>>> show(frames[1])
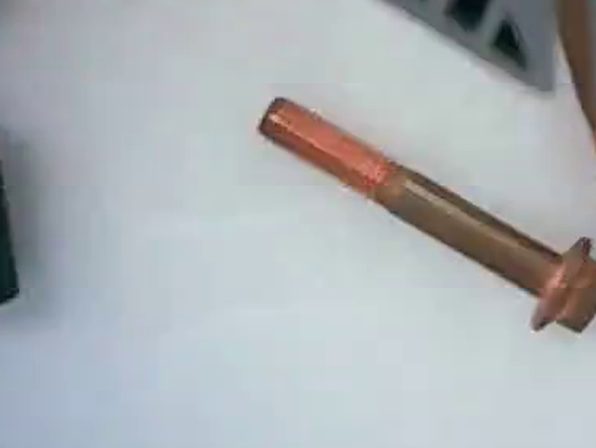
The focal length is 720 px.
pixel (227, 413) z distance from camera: 235 millimeters
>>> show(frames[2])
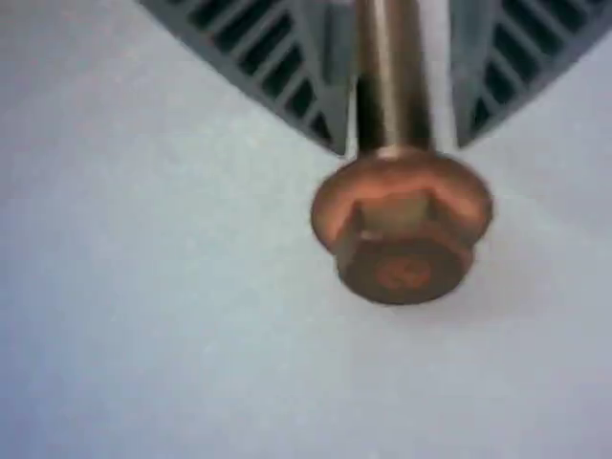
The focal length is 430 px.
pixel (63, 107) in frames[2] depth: 115 millimeters
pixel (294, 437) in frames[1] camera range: 234 millimeters
